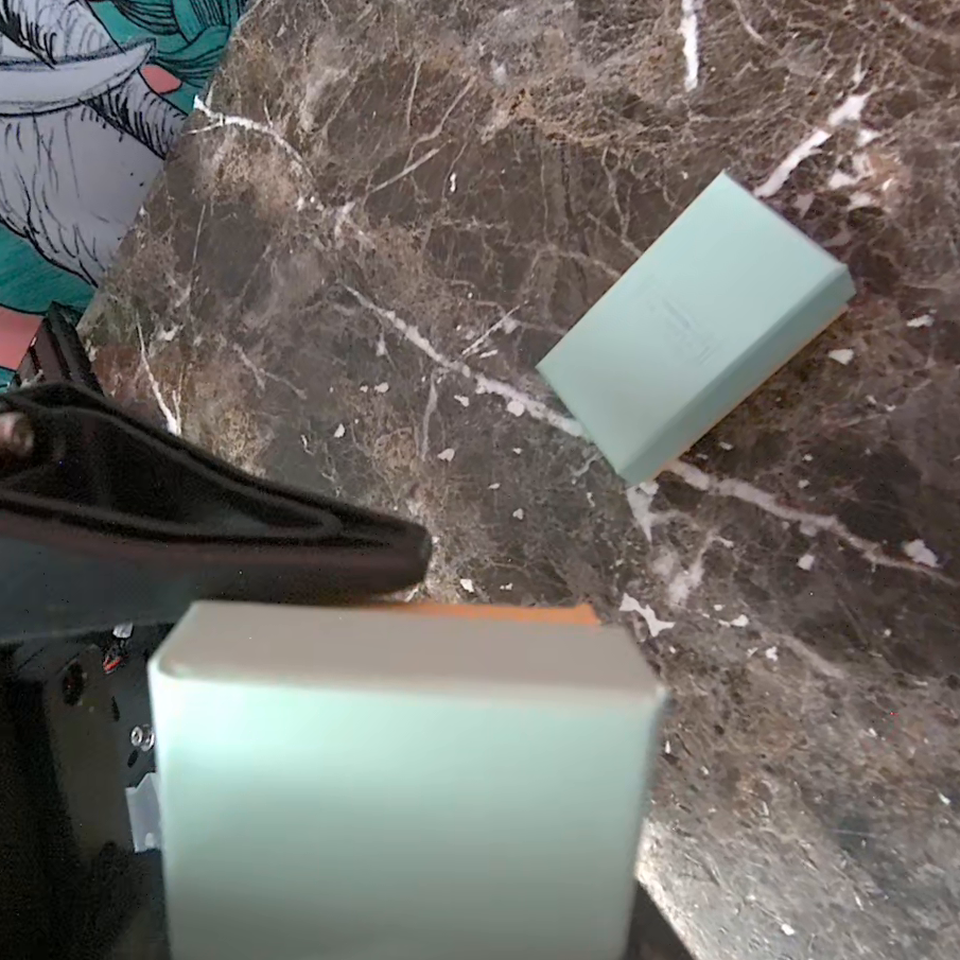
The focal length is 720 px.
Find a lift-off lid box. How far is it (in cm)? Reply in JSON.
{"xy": [404, 795], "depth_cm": 7.4}
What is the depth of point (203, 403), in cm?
44.4
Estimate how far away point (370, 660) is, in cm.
7.6
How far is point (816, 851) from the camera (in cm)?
19.8
